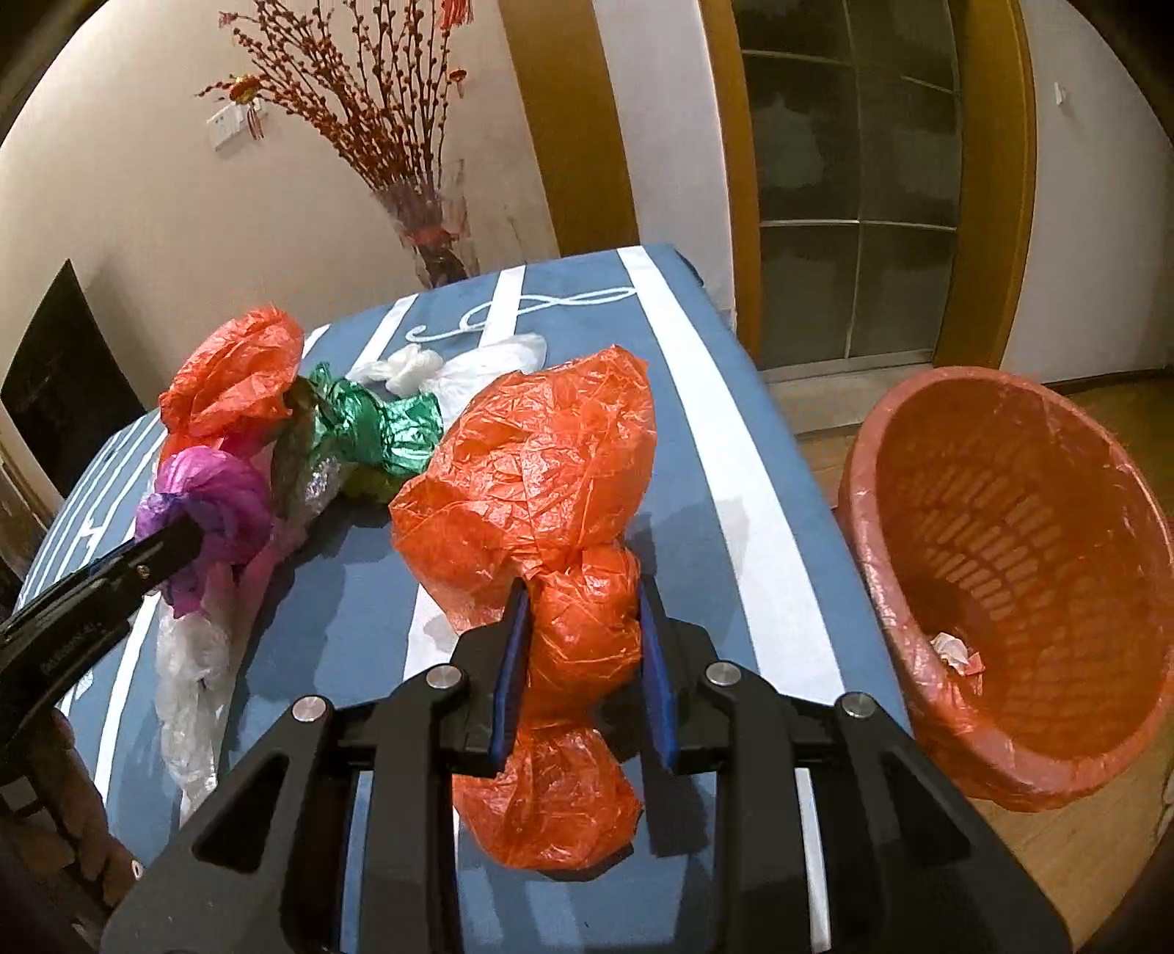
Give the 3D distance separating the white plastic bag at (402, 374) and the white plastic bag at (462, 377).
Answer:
It's about 0.046 m.
